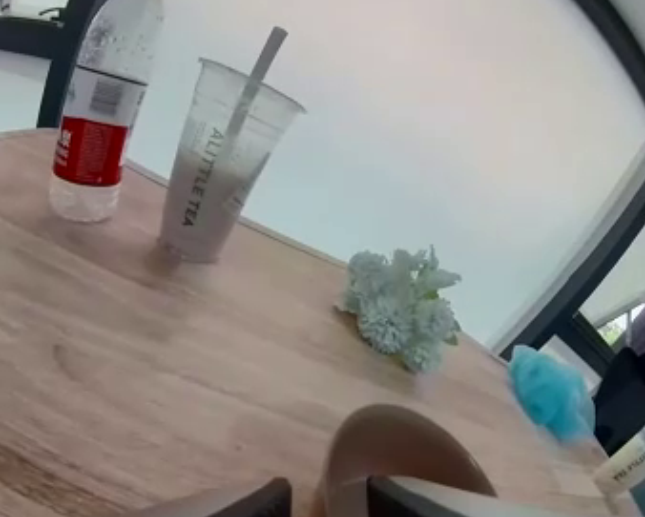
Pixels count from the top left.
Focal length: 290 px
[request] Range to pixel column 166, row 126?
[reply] 682 mm
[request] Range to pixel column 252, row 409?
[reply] 146 mm
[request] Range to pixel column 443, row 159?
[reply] 748 mm
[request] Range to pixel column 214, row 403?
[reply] 136 mm
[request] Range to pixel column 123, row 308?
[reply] 160 mm
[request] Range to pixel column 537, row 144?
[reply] 729 mm
